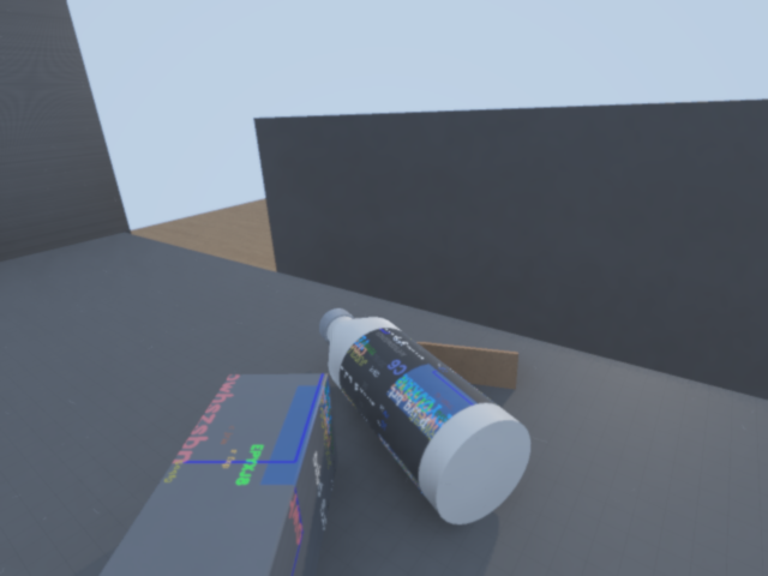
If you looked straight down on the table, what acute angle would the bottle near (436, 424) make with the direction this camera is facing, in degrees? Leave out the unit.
28
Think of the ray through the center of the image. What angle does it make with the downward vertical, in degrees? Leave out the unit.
67
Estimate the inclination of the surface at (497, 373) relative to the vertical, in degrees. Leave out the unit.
0
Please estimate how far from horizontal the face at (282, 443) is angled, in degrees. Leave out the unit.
0
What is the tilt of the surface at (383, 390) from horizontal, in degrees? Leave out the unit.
49
